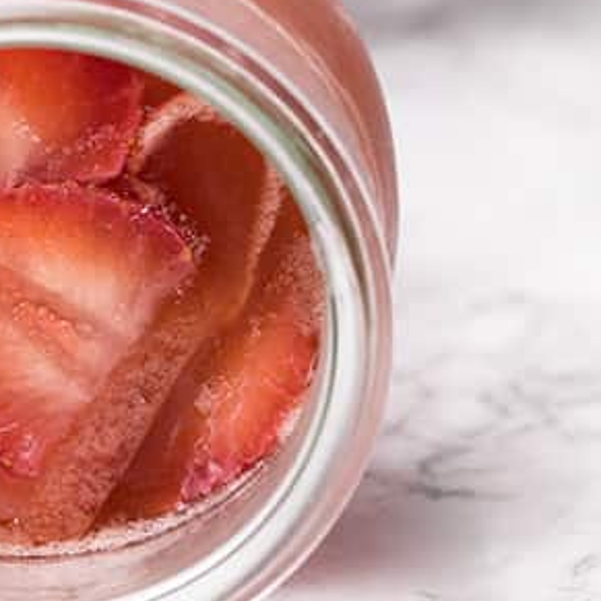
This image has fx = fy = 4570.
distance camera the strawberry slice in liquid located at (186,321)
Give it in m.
About 0.446 m
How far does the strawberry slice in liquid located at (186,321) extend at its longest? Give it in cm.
About 4.4 cm
